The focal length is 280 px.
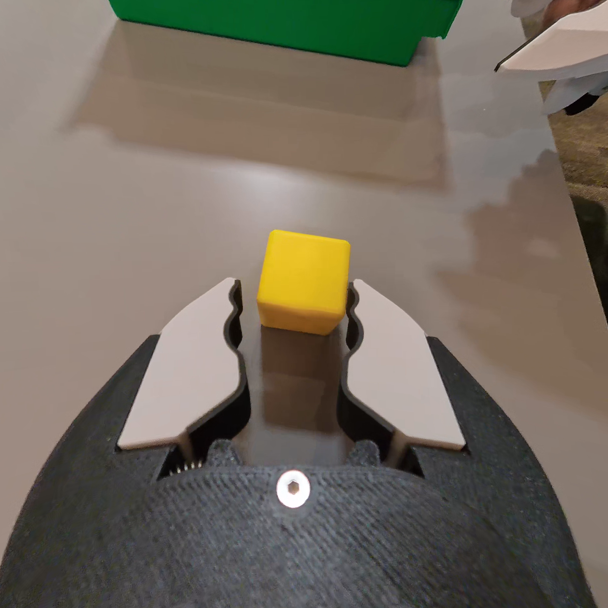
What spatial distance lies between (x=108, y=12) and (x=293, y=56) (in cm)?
17.1

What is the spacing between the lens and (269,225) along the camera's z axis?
0.185 m

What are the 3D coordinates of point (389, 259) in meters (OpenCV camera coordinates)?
(0.057, -0.031, 0.186)

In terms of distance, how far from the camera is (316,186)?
20.0cm

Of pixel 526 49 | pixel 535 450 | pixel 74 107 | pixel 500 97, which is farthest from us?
pixel 500 97

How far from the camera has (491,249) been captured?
0.644 feet

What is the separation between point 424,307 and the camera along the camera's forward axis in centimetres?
17.7

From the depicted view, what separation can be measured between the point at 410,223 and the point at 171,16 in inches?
10.65

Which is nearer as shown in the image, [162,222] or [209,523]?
[209,523]

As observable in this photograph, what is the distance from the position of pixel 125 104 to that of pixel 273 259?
0.645 feet

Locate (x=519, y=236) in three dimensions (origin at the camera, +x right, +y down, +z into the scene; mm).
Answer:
(155, -49, 202)

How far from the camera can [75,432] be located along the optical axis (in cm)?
6.2

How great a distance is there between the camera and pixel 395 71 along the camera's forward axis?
0.250 metres

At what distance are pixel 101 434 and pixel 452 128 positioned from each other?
0.301 meters

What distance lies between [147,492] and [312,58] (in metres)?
0.325

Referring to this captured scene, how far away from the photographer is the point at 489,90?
25.4cm

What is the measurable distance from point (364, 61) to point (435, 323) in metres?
0.250

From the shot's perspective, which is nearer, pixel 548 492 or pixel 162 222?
pixel 548 492

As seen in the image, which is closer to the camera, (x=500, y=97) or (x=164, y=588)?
(x=164, y=588)

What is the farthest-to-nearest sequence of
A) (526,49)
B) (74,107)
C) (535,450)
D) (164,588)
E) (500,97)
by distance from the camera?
1. (500,97)
2. (74,107)
3. (535,450)
4. (526,49)
5. (164,588)

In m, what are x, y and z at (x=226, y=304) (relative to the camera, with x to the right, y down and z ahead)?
(-0.030, 0.000, 0.105)

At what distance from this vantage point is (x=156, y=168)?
19.1 centimetres

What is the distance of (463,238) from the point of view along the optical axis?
0.648ft
